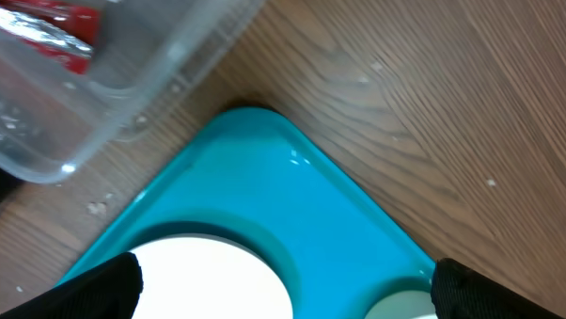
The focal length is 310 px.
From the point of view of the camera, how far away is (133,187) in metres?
0.267

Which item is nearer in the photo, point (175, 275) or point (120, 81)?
point (120, 81)

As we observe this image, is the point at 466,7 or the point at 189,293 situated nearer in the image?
the point at 466,7

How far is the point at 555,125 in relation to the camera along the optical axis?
0.885 ft

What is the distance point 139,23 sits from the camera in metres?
0.225

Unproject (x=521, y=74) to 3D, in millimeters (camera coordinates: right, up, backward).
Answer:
(202, 72, -254)

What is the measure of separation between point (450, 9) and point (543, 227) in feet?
0.790

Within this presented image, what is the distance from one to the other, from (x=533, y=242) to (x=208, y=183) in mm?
335

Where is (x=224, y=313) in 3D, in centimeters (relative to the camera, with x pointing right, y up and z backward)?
(-5.9, -15.4, -30.3)

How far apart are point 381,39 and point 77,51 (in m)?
0.217

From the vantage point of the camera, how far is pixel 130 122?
0.248 meters

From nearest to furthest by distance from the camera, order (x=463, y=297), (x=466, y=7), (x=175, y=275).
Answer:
(x=463, y=297) < (x=466, y=7) < (x=175, y=275)

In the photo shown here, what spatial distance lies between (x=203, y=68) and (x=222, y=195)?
10.7cm

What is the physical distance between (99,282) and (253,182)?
0.194 meters

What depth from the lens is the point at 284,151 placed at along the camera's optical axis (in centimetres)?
26.0

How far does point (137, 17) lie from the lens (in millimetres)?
223

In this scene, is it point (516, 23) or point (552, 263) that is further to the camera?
point (552, 263)

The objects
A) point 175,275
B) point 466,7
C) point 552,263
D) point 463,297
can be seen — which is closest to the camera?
point 463,297

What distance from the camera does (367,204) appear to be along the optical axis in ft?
0.913

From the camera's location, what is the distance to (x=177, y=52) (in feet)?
0.762

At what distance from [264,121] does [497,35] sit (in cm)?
20.1

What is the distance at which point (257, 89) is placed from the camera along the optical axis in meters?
0.246

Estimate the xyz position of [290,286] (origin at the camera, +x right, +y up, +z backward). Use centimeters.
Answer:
(0.8, -12.8, -30.7)
